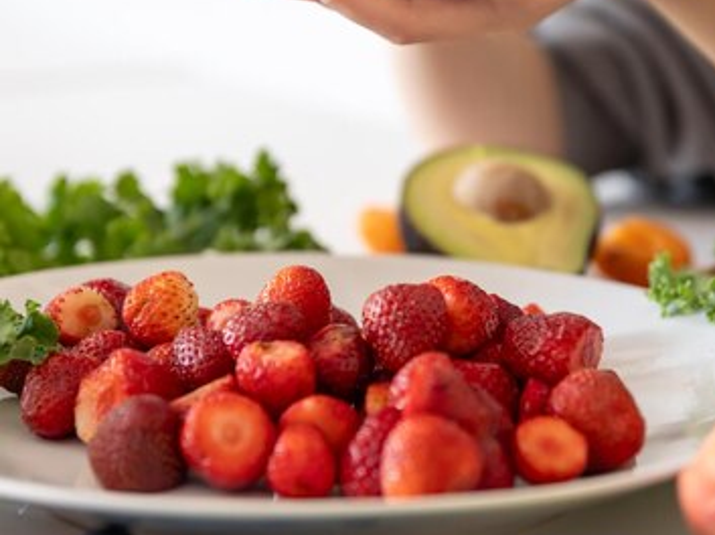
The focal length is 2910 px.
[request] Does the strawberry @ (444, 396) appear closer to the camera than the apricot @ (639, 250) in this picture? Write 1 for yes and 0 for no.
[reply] 1
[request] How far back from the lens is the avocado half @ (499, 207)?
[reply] 43.8 in
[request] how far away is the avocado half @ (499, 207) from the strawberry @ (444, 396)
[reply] 14.5 in
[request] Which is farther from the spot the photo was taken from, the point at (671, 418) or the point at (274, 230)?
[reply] The point at (274, 230)
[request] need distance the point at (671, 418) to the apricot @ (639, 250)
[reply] 11.2 in
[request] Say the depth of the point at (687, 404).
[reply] 33.2 in
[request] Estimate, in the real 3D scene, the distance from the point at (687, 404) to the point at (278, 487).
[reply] 5.7 in
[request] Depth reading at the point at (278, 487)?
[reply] 29.6 in
